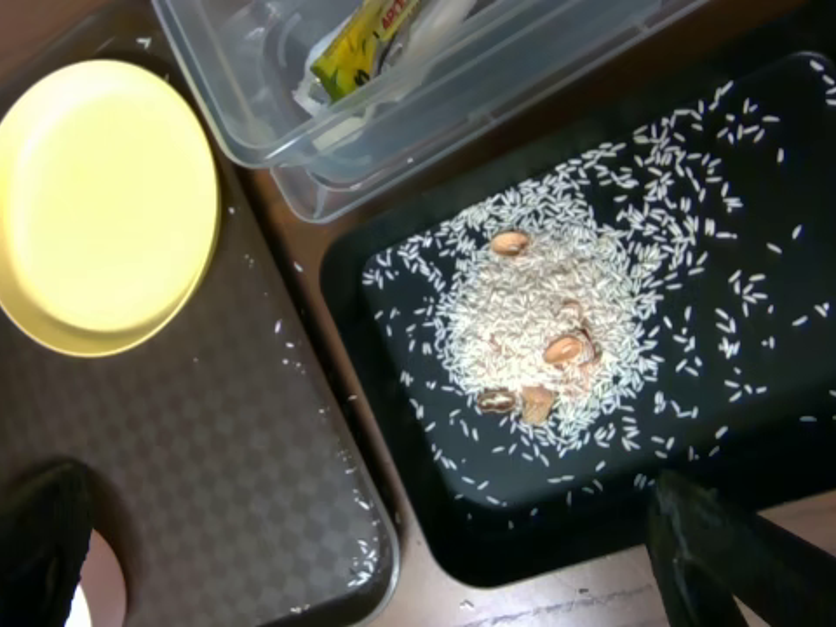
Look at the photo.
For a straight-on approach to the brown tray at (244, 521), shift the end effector seven centimetres left and nineteen centimetres down.
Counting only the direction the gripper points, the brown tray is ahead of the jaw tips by nineteen centimetres.
